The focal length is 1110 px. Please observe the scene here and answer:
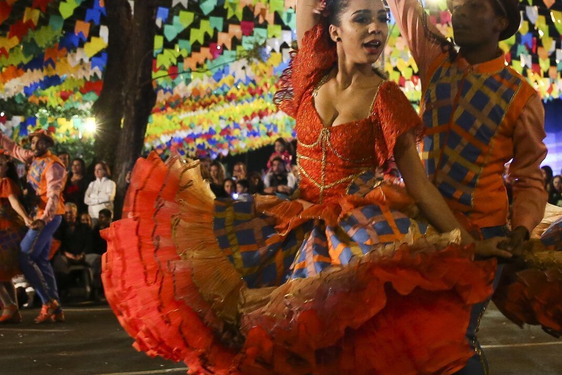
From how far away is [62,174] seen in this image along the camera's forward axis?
1124 centimetres

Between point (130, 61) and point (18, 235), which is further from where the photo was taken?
point (130, 61)

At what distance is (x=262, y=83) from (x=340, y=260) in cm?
3374

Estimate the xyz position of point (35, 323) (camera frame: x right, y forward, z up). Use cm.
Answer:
(-256, 1141, -142)

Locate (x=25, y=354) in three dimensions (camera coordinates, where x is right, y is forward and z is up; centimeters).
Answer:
(-207, 885, -135)

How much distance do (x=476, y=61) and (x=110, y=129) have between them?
1361 cm

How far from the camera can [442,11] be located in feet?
73.9

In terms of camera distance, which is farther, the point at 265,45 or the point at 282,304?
the point at 265,45

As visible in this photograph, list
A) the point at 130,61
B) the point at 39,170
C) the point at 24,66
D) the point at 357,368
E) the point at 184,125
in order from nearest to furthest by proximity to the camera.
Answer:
the point at 357,368
the point at 39,170
the point at 130,61
the point at 24,66
the point at 184,125

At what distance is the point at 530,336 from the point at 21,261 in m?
5.15

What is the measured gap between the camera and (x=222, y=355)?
4051 mm

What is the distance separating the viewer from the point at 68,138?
5333cm

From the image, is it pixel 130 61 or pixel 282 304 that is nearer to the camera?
pixel 282 304

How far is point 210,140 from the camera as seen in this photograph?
168ft

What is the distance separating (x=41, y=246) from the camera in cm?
1152

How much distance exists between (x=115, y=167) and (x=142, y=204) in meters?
13.7

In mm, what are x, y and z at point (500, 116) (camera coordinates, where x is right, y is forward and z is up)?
(896, 4675, 290)

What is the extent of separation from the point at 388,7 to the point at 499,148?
2.63 feet

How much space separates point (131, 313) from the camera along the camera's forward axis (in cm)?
417

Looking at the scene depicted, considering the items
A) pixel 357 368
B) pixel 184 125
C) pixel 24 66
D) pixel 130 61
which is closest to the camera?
pixel 357 368

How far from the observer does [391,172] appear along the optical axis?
443cm

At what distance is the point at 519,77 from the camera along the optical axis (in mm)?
4868

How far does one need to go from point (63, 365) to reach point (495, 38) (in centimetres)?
465
